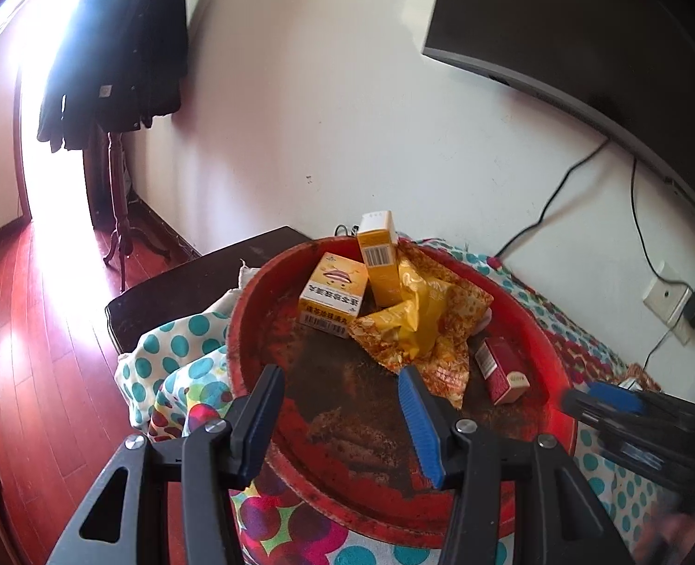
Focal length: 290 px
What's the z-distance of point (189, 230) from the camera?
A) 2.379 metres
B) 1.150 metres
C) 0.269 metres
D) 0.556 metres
B) 1.150 metres
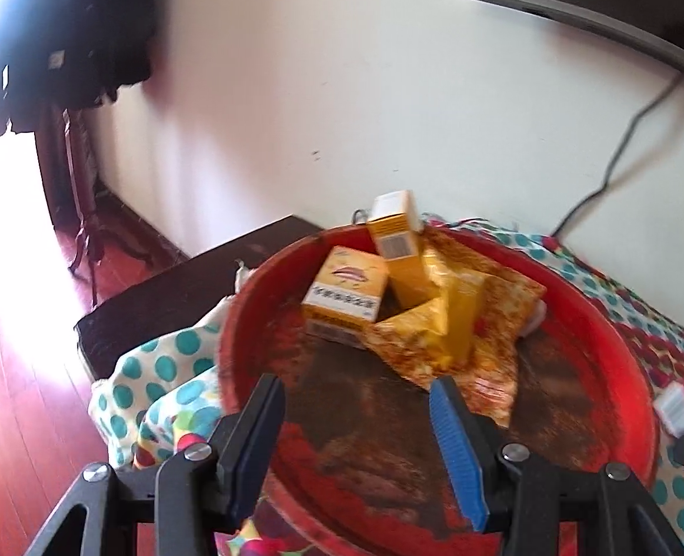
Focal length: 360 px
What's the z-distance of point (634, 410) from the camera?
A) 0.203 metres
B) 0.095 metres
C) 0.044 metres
A) 0.203 metres
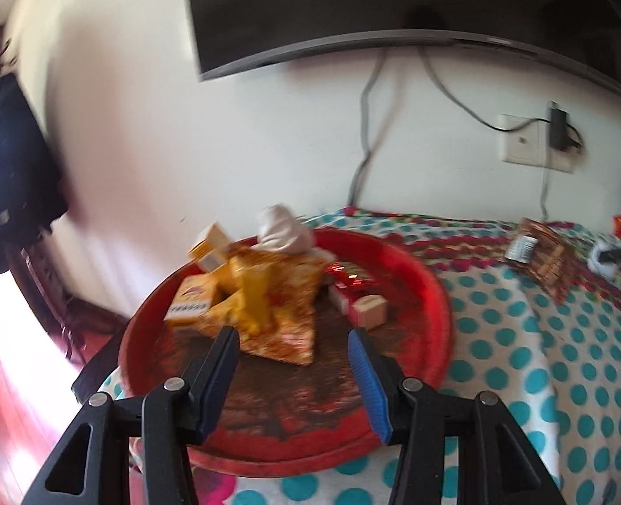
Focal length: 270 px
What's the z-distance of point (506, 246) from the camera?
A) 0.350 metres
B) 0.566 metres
A) 0.350 metres
